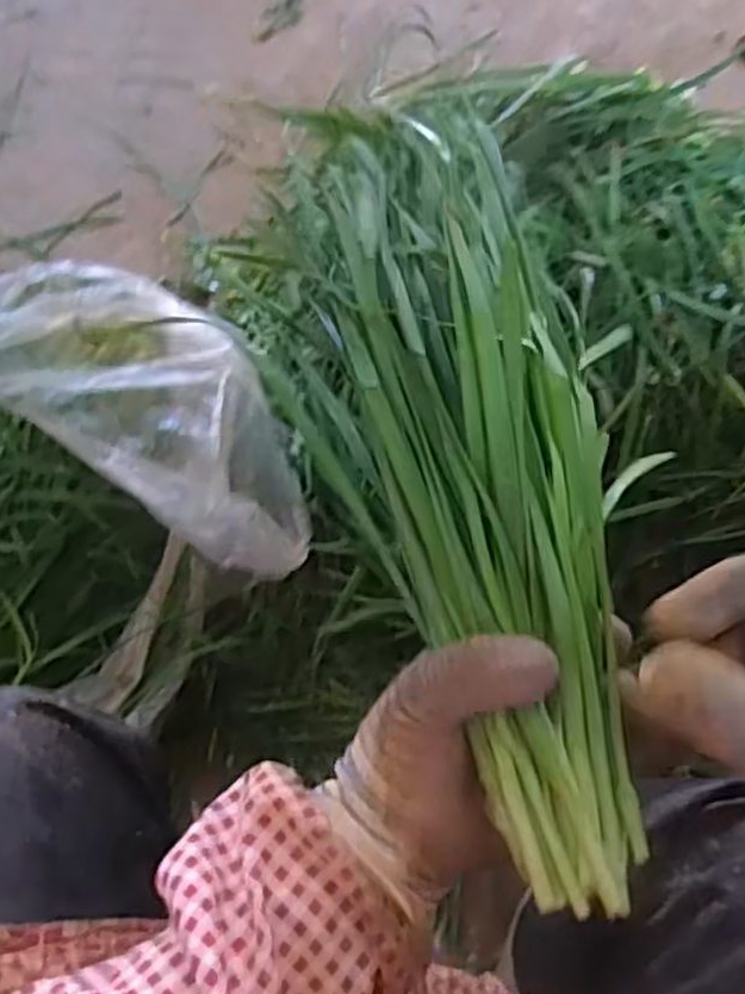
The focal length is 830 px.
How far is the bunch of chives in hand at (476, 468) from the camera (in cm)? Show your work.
Edge pixels: (320, 139), (628, 907)
True span: about 33.6 cm
Apparent span = sqrt((628 - 320)^2 + (907 - 139)^2) = 827 px
Depth = focal length * true span / apparent span = 830 * 33.6 / 827 = 33.7 cm
